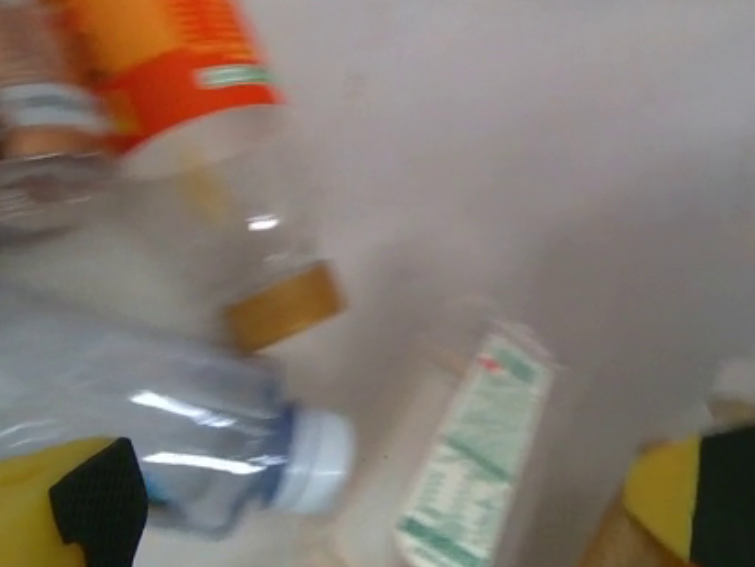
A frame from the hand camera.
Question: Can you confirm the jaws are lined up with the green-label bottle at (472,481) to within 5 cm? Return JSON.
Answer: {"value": false}

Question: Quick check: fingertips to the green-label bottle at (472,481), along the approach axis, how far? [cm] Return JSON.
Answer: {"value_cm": 9.2}

